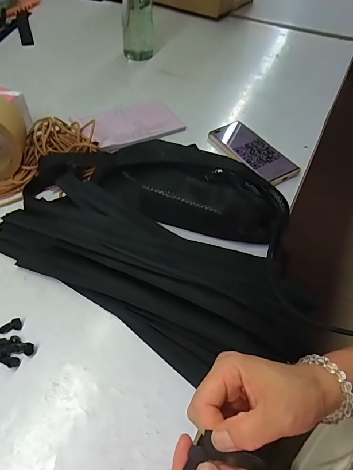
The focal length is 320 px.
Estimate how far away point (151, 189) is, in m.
0.43
